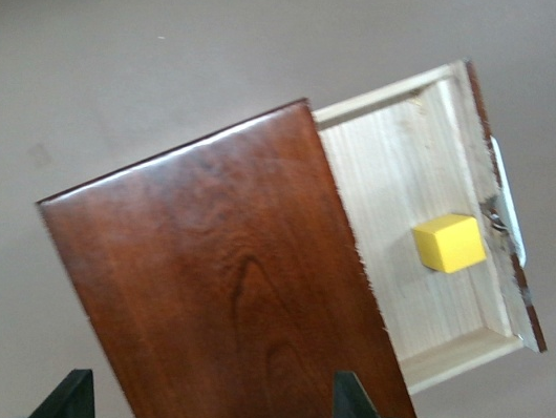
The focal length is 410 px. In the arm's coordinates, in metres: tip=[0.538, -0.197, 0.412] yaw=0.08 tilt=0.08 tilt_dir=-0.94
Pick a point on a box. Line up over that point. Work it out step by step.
Box: at (216, 286)
Spot straight below the gripper: (219, 259)
Gap right in the image ≈ -0.003 m
Gap up in the image ≈ -0.025 m
Image right, in the arm's axes = (cos(yaw), sin(yaw)) = (cos(0.08), sin(0.08)) = (0.997, 0.080)
Image up, in the arm's axes = (-sin(yaw), cos(yaw)) = (-0.080, 0.997)
Move = gap right × image right + gap up × image up = -0.003 × (0.997, 0.080) + (-0.025) × (-0.080, 0.997) = (-0.001, -0.025) m
Target = tip + move = (0.538, -0.197) + (-0.001, -0.025) = (0.537, -0.222) m
Distance to move = √((-0.001)² + (-0.025)²) = 0.025 m
Already lined up (within 0.02 m)? 0.025 ≥ 0.02, so no
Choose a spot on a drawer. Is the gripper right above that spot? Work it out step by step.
Drawer: at (393, 191)
Spot straight below the gripper: (219, 259)
Gap right in the image ≈ 0.202 m
Gap up in the image ≈ 0.050 m
Image right, in the arm's axes = (cos(yaw), sin(yaw)) = (cos(0.08), sin(0.08)) = (0.997, 0.080)
Image up, in the arm's axes = (-sin(yaw), cos(yaw)) = (-0.080, 0.997)
Move = gap right × image right + gap up × image up = 0.202 × (0.997, 0.080) + 0.050 × (-0.080, 0.997) = (0.197, 0.066) m
Target = tip + move = (0.538, -0.197) + (0.197, 0.066) = (0.735, -0.131) m
Distance to move = √(0.197² + 0.066²) = 0.208 m
Lined up (within 0.02 m)? 0.208 ≥ 0.02, so no
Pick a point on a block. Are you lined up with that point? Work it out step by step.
Block: at (450, 244)
Spot straight below the gripper: (219, 259)
Gap right in the image ≈ 0.248 m
Gap up in the image ≈ -0.004 m
Image right, in the arm's axes = (cos(yaw), sin(yaw)) = (cos(0.08), sin(0.08)) = (0.997, 0.080)
Image up, in the arm's axes = (-sin(yaw), cos(yaw)) = (-0.080, 0.997)
Move = gap right × image right + gap up × image up = 0.248 × (0.997, 0.080) + (-0.004) × (-0.080, 0.997) = (0.248, 0.016) m
Target = tip + move = (0.538, -0.197) + (0.248, 0.016) = (0.786, -0.181) m
Distance to move = √(0.248² + 0.016²) = 0.249 m
Lined up (within 0.02 m)? 0.249 ≥ 0.02, so no
